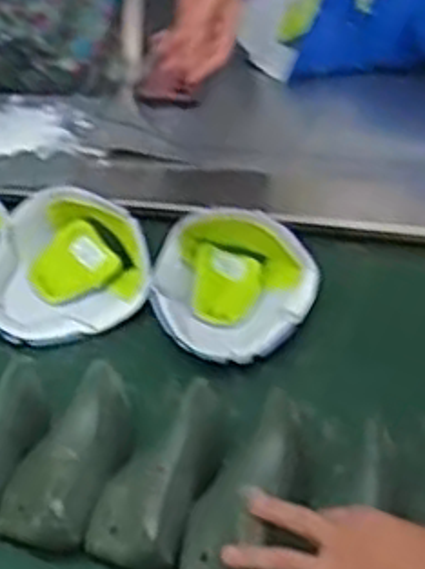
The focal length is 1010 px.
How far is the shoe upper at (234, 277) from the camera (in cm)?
96.6
